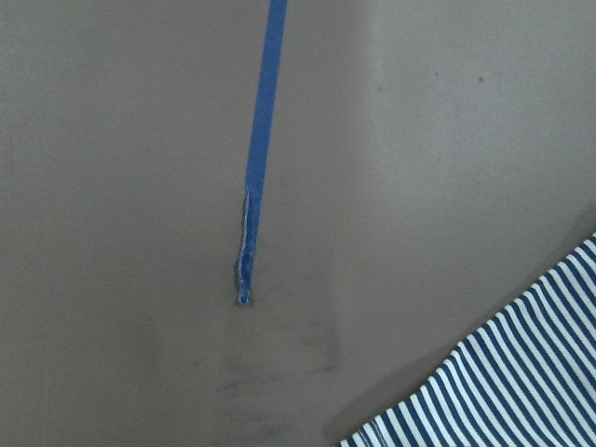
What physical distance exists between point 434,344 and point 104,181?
0.18 m

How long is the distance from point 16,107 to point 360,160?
0.18m

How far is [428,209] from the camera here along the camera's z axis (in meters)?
0.23

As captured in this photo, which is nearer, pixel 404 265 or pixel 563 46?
pixel 404 265

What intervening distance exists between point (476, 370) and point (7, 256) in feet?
0.76

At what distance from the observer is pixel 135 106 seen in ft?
0.75

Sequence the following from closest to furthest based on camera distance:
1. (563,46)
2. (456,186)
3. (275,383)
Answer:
(275,383), (456,186), (563,46)

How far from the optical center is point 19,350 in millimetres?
198

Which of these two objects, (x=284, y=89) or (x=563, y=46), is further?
(x=563, y=46)

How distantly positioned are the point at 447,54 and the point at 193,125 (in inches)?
5.92

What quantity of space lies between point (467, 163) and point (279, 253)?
114 mm

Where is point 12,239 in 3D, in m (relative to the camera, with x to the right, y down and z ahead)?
(-0.139, 0.007, 0.210)

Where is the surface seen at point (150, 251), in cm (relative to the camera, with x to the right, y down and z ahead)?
(-7.3, 1.3, 21.3)

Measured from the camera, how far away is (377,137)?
0.24 m

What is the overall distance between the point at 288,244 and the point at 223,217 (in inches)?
1.39

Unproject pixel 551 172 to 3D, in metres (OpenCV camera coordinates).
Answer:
(0.140, -0.029, 0.239)

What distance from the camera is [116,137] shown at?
22.5 cm

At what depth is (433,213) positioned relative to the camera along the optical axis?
0.749 feet

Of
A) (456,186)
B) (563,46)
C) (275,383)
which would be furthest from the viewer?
(563,46)

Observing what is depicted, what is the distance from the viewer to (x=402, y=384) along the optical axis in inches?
8.18

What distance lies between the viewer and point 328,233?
22.2 cm

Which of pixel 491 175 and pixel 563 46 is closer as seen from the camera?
pixel 491 175

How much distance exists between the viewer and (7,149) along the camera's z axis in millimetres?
219
